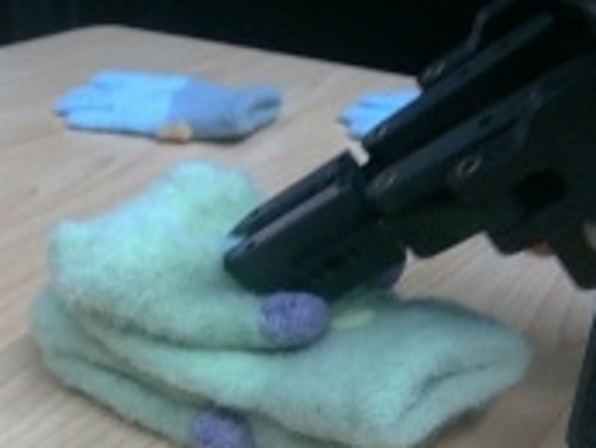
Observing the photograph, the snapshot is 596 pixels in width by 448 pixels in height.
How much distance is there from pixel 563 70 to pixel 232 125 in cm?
24.6

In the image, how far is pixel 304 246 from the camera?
181mm

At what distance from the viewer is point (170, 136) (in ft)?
1.28

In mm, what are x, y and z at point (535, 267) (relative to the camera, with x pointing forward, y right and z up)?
(290, 83, -16)

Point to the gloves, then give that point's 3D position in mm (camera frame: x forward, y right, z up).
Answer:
(218,332), at (182, -20, -27)

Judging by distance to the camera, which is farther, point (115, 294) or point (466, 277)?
point (466, 277)

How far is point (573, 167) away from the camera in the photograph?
5.94 inches

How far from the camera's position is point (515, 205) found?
0.16 metres

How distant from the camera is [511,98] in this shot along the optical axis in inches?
6.23

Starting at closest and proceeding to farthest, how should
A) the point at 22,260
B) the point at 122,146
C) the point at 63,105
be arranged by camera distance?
the point at 22,260, the point at 122,146, the point at 63,105

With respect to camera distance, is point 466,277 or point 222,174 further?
point 466,277

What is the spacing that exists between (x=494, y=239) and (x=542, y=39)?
50 mm

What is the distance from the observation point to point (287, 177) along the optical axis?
14.00 inches

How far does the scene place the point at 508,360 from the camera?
195mm

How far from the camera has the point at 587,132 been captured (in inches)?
5.83

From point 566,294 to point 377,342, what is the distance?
0.11 meters

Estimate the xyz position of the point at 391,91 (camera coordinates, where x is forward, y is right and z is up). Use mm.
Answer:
(487, 54, 81)
